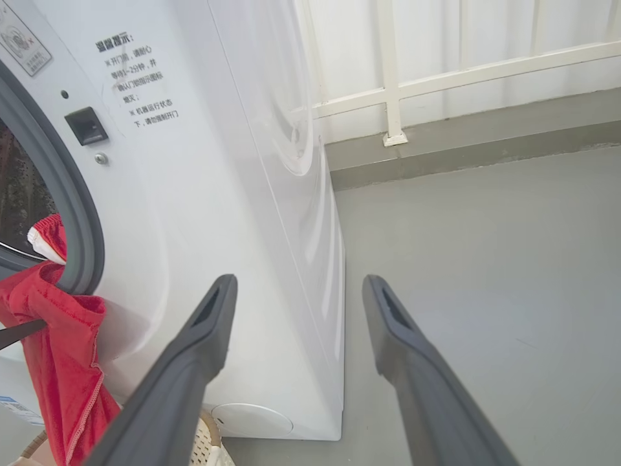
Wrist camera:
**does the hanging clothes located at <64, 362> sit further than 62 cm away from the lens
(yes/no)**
No

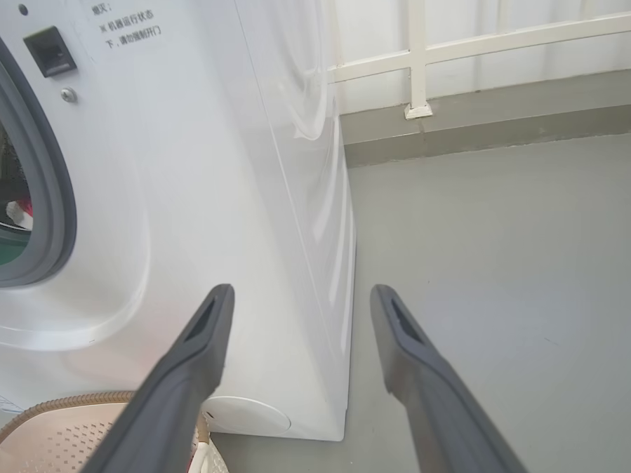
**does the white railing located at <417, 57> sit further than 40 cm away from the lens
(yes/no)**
Yes

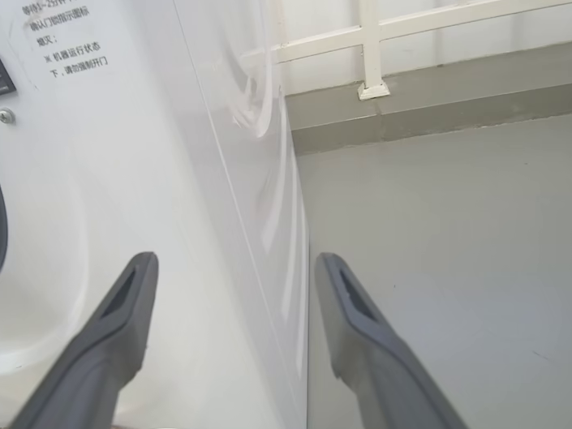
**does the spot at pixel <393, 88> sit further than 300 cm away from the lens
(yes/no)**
No

